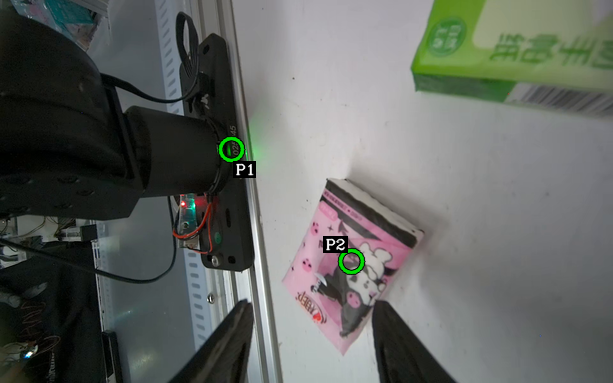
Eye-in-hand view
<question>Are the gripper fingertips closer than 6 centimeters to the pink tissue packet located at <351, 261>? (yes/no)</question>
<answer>Yes.</answer>
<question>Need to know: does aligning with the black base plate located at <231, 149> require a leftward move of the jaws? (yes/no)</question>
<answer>Yes.</answer>
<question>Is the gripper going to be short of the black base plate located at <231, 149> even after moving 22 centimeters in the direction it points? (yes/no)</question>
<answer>No.</answer>
